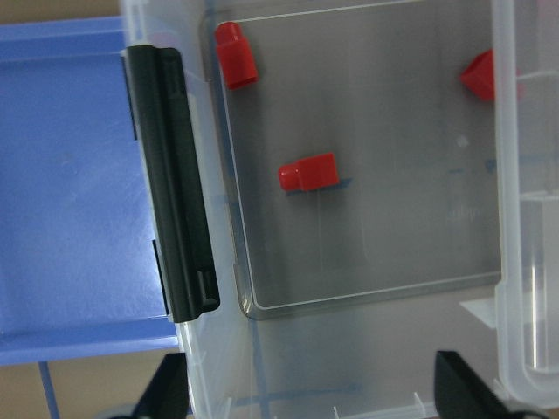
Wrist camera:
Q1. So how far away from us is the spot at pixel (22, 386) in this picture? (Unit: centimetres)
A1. It's roughly 45cm from the lens.

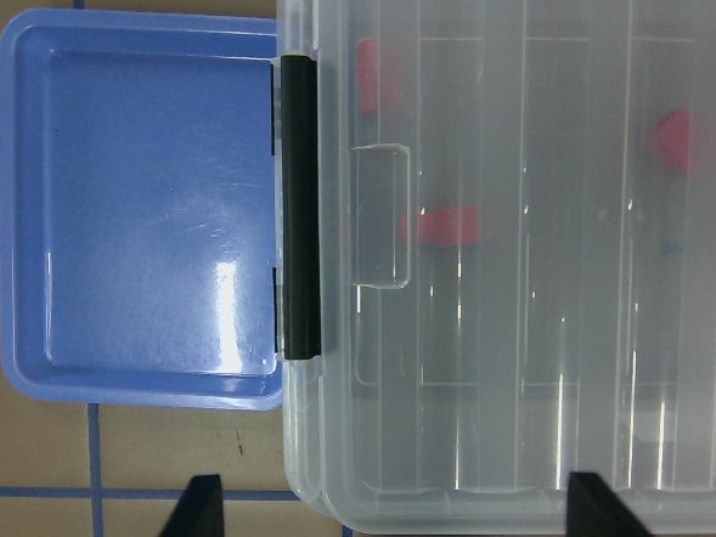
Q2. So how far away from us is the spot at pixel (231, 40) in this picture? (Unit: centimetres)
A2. It's roughly 48cm from the lens.

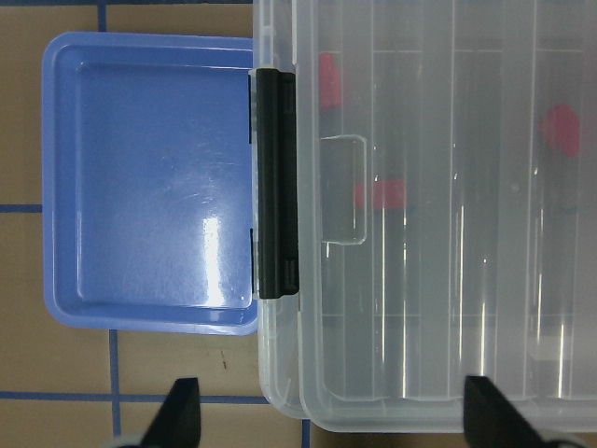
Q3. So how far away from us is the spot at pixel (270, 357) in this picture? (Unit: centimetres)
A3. It's roughly 35cm from the lens.

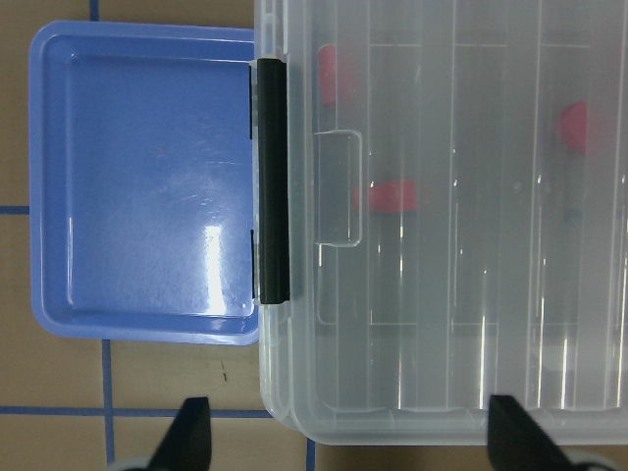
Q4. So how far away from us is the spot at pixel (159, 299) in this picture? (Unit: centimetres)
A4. It's roughly 51cm from the lens.

